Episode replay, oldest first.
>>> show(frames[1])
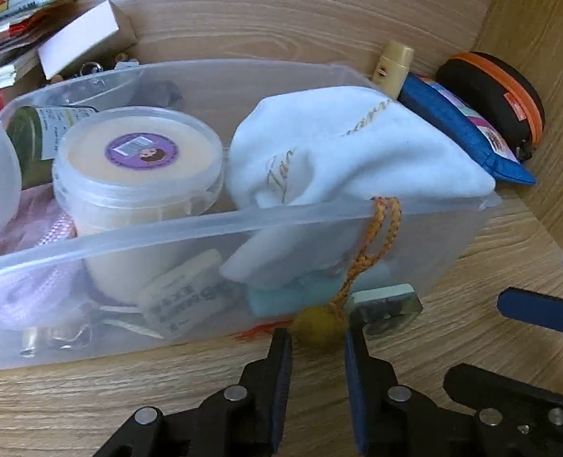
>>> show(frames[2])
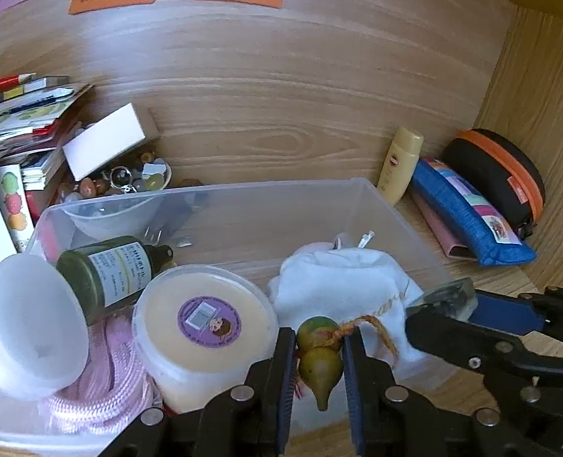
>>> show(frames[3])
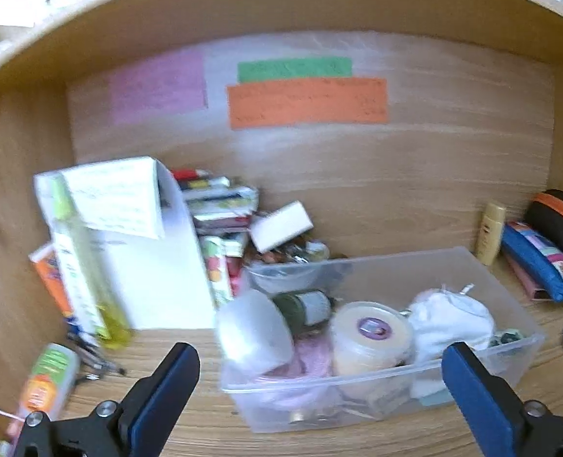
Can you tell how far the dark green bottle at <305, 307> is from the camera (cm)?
24.5 centimetres
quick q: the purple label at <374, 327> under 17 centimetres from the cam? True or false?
false
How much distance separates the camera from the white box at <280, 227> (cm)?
35.4 centimetres
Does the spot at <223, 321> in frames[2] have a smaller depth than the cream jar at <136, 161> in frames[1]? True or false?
false
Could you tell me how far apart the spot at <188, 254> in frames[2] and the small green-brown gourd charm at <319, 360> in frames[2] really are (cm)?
17.4 centimetres
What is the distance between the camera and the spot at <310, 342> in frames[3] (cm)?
26.4 centimetres
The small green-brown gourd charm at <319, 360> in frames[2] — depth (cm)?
10.0 centimetres
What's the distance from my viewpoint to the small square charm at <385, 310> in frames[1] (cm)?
12.3 centimetres
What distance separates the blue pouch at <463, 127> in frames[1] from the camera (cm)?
24.0 centimetres
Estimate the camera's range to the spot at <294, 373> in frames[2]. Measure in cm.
9.6 centimetres
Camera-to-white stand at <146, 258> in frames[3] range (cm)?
31.4 centimetres
